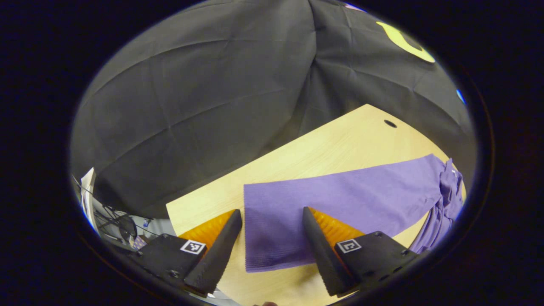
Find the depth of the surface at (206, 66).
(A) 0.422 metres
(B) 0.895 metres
A
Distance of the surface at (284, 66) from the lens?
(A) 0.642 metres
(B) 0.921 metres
A
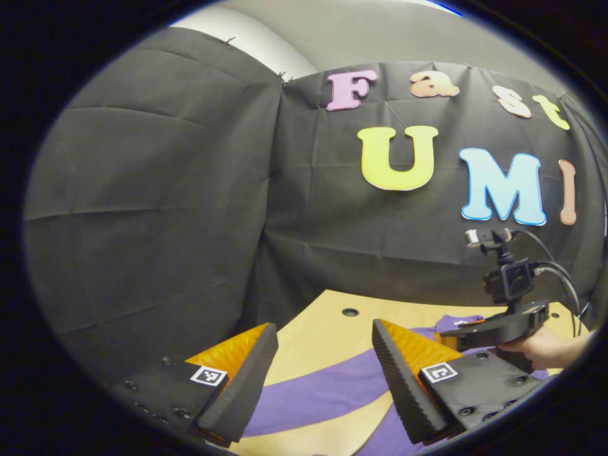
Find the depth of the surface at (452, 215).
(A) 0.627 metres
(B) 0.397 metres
A
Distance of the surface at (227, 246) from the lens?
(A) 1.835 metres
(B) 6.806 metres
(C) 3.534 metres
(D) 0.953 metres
D
